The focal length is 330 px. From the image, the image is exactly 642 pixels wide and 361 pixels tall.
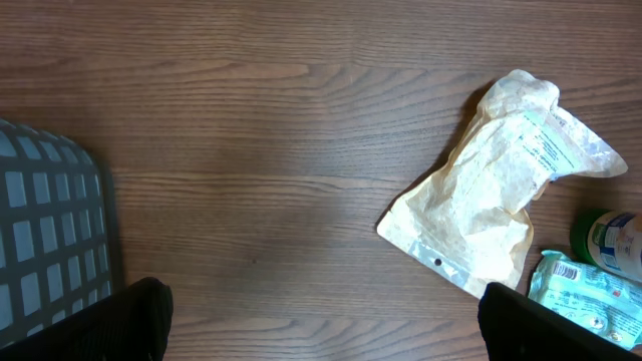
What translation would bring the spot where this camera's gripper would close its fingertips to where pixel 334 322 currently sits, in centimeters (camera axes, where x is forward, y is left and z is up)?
(27.3, -1.5, -12.6)

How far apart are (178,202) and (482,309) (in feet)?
1.104

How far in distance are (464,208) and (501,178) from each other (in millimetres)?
45

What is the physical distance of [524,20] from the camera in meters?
0.363

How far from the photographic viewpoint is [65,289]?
25.0 cm

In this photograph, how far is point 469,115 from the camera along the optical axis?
36.5 centimetres

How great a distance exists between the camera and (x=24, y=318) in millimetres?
207

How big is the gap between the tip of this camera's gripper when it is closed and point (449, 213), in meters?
0.270

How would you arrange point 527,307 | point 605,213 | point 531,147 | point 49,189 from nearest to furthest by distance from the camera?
1. point 527,307
2. point 49,189
3. point 531,147
4. point 605,213

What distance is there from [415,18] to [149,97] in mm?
307

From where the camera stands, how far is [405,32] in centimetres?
36.1

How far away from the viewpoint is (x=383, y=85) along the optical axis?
362mm

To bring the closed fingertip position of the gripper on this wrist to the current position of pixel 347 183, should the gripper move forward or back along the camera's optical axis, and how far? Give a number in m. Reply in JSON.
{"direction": "forward", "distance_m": 0.268}

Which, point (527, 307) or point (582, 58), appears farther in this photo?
point (582, 58)

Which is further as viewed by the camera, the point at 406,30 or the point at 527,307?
the point at 406,30

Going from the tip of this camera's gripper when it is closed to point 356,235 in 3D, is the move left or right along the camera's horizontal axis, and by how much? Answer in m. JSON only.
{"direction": "right", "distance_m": 0.039}

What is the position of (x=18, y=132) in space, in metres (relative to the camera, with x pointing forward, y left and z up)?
(0.234, 0.221, 0.035)

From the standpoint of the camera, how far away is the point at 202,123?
35.9cm

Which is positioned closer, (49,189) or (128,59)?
(49,189)

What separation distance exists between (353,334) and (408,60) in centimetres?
31.4

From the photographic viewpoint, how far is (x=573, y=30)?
0.365m

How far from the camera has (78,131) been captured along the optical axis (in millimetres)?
356

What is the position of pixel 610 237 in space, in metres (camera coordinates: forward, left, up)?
(0.322, -0.288, -0.056)

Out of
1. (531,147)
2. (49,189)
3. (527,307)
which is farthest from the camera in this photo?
(531,147)

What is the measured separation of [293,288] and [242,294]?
0.058m

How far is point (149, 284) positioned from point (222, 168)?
0.924 feet

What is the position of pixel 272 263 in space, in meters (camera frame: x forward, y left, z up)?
(0.364, 0.056, -0.092)
